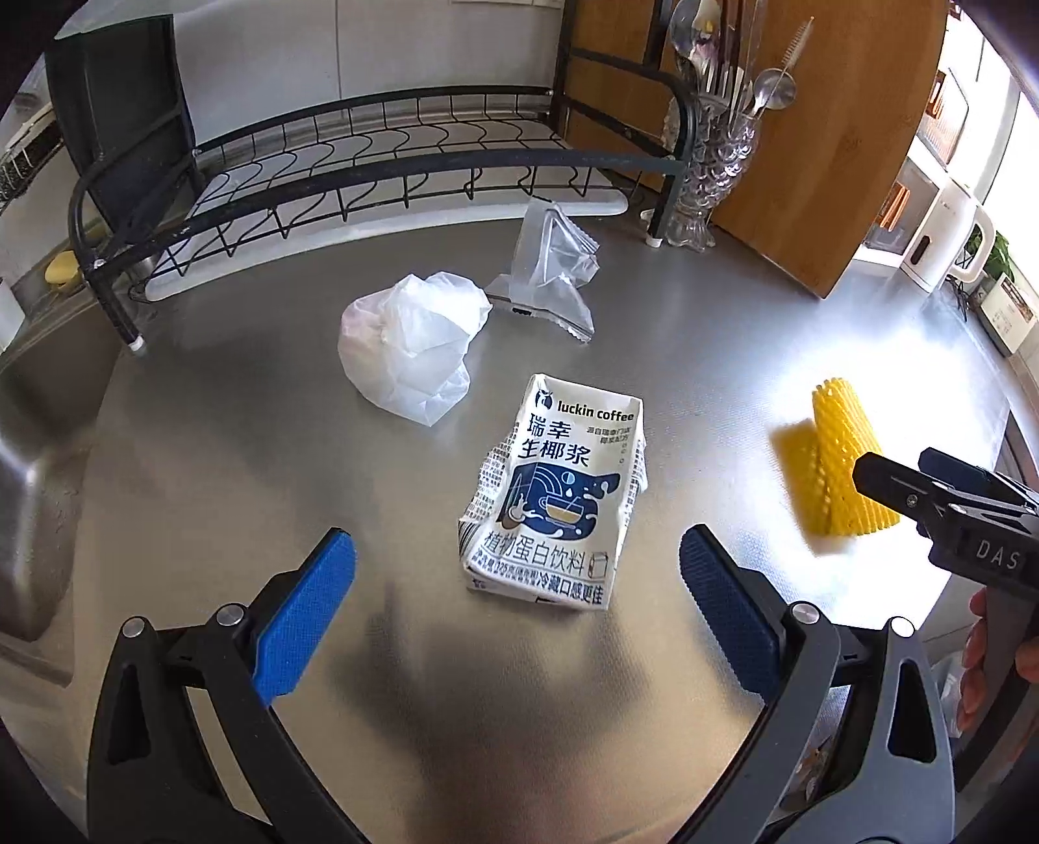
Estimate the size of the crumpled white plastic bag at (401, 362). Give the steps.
True size: about 5.7 cm
Endpoints: (387, 411), (426, 279)
Apparent size = sqrt((426 - 387)^2 + (411 - 279)^2) = 138 px
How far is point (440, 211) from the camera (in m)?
0.219
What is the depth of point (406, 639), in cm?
12.3
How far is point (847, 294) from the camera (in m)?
0.307
